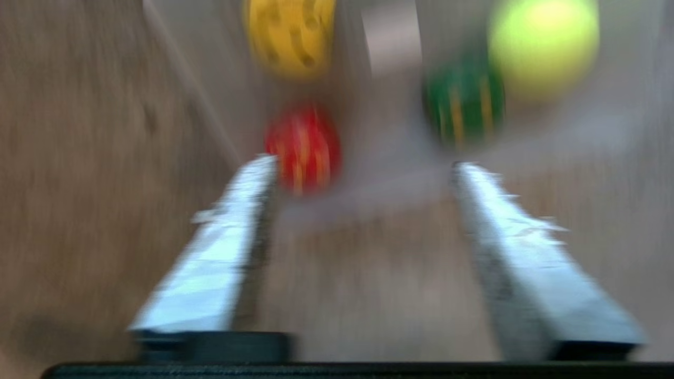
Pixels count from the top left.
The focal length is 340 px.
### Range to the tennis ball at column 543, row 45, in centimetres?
Roughly 21.2 centimetres.

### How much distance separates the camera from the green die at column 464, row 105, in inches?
Roughly 9.4 inches.

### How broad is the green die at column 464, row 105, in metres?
Roughly 0.056 metres.

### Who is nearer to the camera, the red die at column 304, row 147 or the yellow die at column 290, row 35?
The yellow die.

